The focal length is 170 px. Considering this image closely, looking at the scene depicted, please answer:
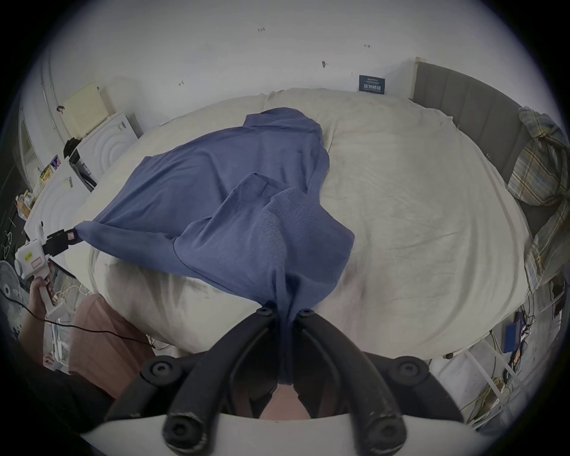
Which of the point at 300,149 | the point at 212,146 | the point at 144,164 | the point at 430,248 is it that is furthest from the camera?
the point at 144,164

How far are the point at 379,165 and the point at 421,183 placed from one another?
0.306ft

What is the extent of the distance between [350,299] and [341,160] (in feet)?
0.83

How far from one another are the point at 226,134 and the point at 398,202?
1.452 ft

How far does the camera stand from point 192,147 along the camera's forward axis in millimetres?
403

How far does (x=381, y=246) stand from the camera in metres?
0.20

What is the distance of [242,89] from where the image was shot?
840 millimetres

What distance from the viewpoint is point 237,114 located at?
0.57 m

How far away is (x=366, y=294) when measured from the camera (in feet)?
0.58

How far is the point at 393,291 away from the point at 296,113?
0.50 metres

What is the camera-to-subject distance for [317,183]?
0.881 feet

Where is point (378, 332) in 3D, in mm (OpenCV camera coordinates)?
(107, 118, 149)

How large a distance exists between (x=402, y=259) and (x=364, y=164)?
19.6 centimetres

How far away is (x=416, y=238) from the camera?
201mm

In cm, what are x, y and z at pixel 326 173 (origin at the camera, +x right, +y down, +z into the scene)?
(7.4, -9.8, 28.6)

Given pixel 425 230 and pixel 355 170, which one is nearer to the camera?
pixel 425 230

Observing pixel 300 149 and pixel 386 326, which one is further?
pixel 300 149

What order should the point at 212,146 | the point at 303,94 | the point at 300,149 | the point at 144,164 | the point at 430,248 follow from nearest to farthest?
the point at 430,248
the point at 300,149
the point at 212,146
the point at 144,164
the point at 303,94

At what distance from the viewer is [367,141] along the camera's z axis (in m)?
0.34

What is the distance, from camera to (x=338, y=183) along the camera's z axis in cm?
27.2

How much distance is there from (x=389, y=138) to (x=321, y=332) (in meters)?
0.47

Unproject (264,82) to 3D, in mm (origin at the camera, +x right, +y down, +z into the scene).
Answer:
(-130, -920, 802)

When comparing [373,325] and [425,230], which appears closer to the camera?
[373,325]
